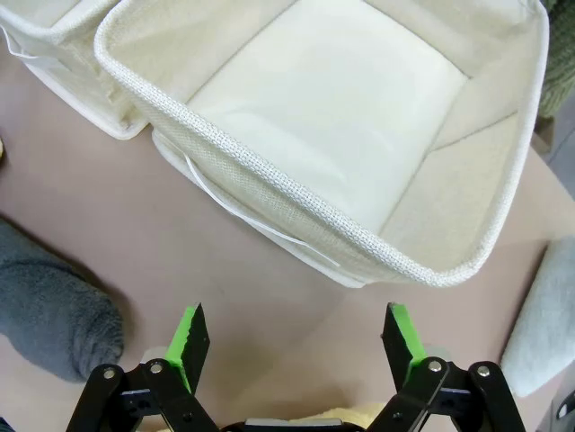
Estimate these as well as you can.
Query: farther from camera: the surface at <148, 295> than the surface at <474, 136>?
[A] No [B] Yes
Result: B
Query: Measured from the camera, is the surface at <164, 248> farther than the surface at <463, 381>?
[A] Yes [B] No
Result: A
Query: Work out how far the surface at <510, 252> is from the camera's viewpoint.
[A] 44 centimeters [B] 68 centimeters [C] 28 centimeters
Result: C
